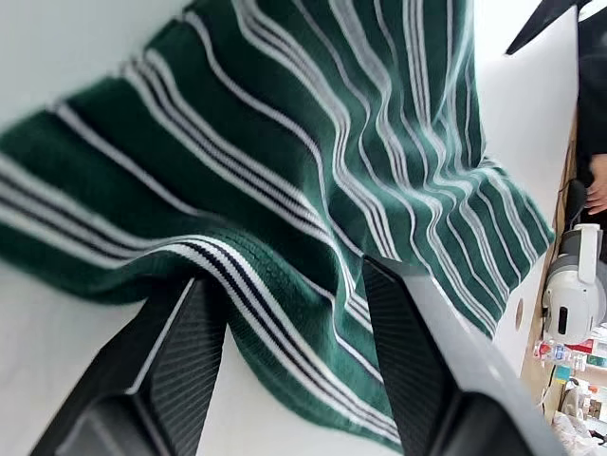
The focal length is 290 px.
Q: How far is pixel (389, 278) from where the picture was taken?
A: 7.3 cm
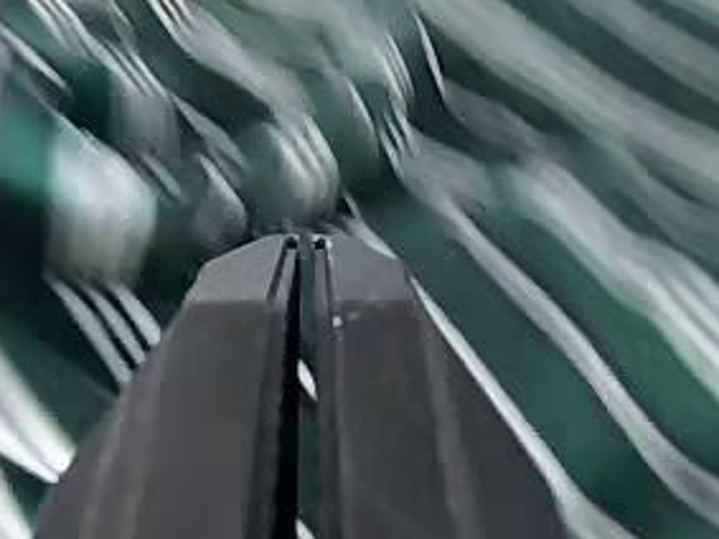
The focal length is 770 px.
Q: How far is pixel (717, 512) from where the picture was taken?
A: 14.4 cm
